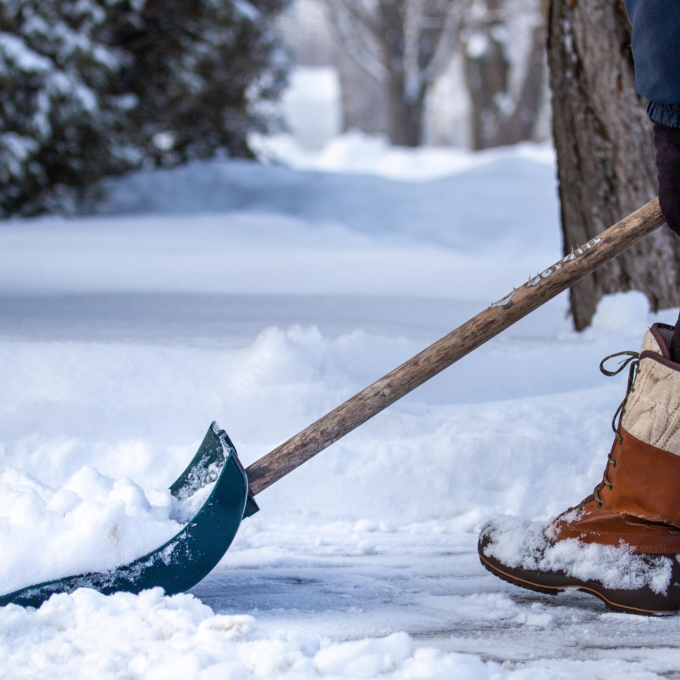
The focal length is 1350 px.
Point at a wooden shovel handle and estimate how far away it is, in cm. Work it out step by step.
Pixel: (454, 347)
Opposite edges: (248, 481), (658, 209)
Size in pixels = sqrt((658 - 248)**2 + (481 - 209)**2) = 492 px
Real size ~ 61.2 cm
Distance = focal length * real size / size in pixels = 1350 * 61.2 / 492 = 167.9 cm
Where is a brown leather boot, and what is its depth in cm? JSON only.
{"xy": [638, 490], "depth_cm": 160.8}
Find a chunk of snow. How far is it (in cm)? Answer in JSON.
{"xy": [62, 529], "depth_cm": 156.4}
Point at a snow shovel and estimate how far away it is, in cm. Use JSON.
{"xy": [323, 431], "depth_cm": 167.4}
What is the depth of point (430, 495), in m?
2.07
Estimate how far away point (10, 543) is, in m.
1.54
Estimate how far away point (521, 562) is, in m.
1.68
